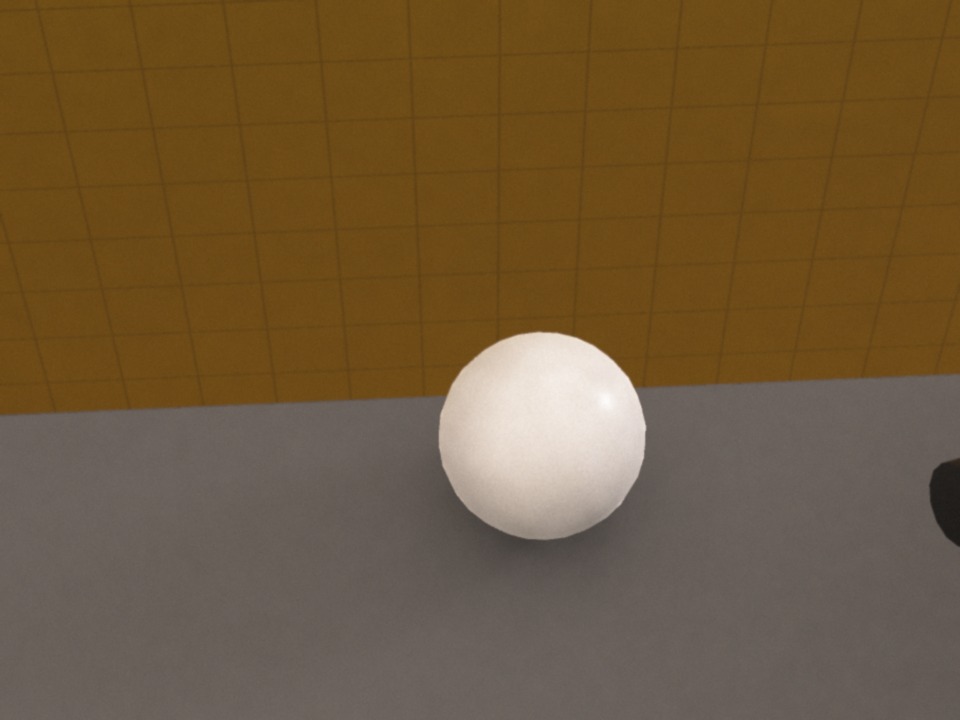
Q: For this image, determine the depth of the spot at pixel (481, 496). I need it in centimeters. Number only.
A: 66
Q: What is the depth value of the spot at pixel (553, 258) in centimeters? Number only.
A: 124
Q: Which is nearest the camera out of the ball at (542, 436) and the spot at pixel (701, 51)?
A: ball at (542, 436)
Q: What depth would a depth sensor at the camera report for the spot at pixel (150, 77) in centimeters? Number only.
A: 111
